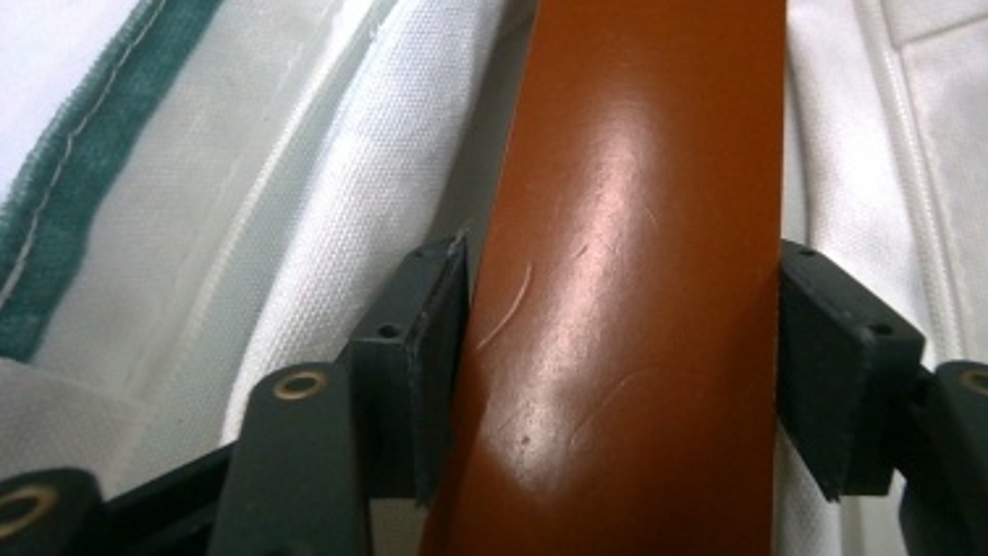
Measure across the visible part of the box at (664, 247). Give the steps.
True size ≈ 4.3 cm
Edges: (486, 243), (777, 251)
Apparent size = √((777 - 486)² + (251 - 243)²) = 291 px
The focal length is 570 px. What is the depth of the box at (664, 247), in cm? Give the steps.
Distance = focal length × true size / apparent size = 570 × 4.3 / 291 = 8.4 cm
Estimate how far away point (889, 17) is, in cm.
13.6
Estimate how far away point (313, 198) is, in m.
0.103
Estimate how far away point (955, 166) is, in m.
0.127
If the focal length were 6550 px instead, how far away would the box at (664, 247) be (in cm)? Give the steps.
Distance = focal length × true size / apparent size = 6550 × 4.3 / 291 = 96.8 cm
